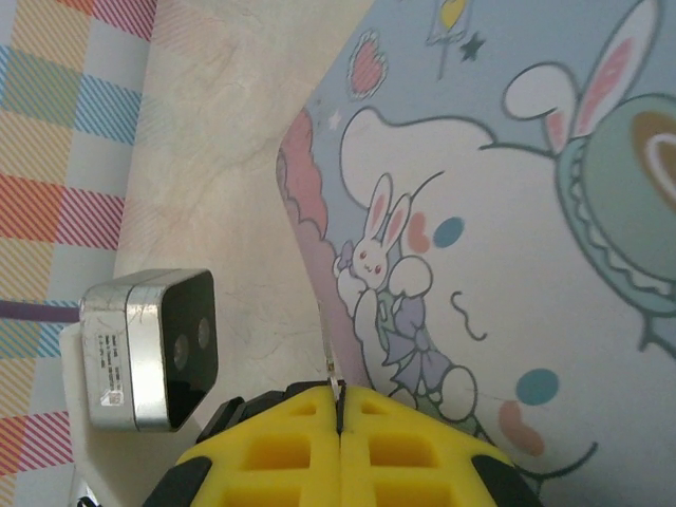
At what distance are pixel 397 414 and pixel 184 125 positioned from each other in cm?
45.3

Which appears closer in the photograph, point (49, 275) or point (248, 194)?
point (248, 194)

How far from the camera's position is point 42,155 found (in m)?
0.60

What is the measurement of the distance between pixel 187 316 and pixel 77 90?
0.66 meters

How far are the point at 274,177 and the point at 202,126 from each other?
0.552 feet

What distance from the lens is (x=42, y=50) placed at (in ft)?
1.96

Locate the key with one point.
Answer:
[331, 373]

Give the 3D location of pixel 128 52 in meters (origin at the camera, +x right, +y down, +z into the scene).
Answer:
(-0.332, -0.329, 0.666)

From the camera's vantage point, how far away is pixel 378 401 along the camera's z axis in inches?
3.23

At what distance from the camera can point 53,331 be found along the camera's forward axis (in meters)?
0.63

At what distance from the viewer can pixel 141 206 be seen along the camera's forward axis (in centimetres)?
55.4

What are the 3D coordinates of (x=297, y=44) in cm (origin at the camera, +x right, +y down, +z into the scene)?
(-2.5, -15.0, 29.4)

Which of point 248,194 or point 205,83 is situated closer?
point 248,194

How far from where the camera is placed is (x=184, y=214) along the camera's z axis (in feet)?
1.39

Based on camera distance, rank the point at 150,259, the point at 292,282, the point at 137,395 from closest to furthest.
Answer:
the point at 137,395 → the point at 292,282 → the point at 150,259

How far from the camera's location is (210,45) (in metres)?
0.43

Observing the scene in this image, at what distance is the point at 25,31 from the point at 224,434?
2.448 feet

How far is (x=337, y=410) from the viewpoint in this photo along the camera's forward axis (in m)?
0.08
